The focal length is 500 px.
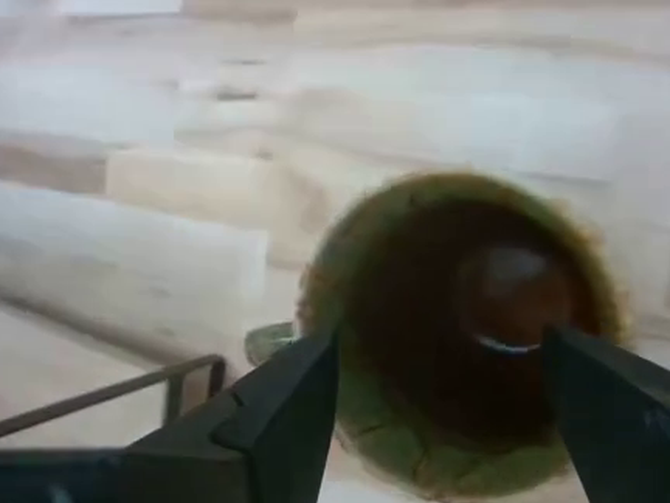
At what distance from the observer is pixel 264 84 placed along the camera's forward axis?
0.312 m

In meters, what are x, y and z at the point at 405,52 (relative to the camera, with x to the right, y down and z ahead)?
(0.038, -0.106, 0.265)

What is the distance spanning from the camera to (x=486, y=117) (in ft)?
0.801

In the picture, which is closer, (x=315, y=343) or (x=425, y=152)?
(x=315, y=343)

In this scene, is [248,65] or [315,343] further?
[248,65]

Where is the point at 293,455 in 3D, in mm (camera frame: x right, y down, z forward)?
(-6, 30, 74)

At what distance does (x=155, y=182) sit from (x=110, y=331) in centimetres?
11.7

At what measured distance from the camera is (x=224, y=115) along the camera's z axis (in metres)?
0.329

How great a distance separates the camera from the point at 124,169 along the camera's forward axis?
37.5cm

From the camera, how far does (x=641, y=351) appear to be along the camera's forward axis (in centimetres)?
21.1

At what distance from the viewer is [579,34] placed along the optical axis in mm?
221

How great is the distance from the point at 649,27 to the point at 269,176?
213mm

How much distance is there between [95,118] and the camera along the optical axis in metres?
0.390

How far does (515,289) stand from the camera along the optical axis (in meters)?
0.236

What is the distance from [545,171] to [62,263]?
1.186 feet

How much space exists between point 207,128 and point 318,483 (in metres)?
0.287

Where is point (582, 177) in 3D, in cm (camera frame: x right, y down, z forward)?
(11.5, -3.4, 22.2)

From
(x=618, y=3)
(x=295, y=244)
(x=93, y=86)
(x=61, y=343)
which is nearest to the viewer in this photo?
(x=618, y=3)

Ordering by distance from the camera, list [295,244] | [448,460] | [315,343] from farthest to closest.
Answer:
1. [295,244]
2. [448,460]
3. [315,343]

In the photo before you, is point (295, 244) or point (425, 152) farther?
point (295, 244)

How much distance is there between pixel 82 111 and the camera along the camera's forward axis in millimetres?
396

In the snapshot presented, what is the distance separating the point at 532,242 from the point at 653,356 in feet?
0.241

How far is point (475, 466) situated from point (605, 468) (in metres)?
0.072
